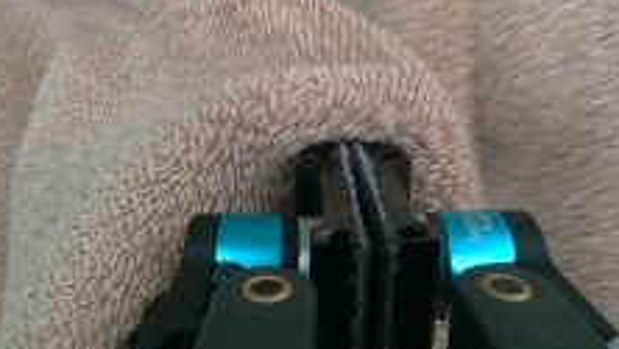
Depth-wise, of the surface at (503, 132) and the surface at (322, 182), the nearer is the surface at (322, 182).
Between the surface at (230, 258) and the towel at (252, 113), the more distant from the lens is the towel at (252, 113).
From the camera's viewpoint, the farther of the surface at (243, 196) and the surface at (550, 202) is the surface at (550, 202).
